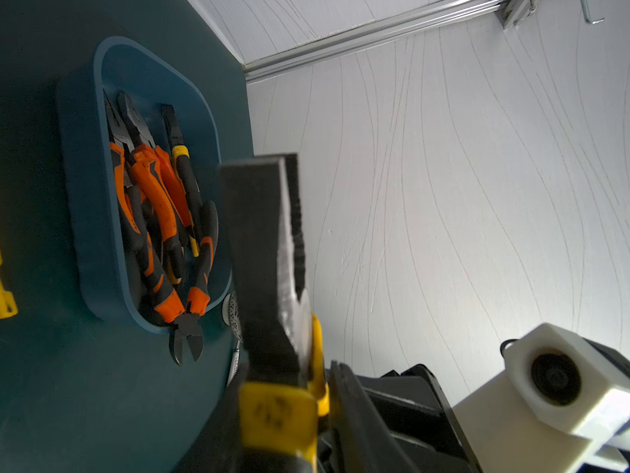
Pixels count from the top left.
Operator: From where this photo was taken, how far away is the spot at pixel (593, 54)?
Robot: 49.1cm.
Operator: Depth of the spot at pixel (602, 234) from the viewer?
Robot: 50.2cm.
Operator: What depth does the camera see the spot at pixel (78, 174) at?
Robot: 21.7cm.
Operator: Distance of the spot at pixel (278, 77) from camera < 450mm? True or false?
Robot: False.
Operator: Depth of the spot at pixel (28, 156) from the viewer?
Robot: 20.3cm.
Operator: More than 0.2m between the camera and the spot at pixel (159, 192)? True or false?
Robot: True.
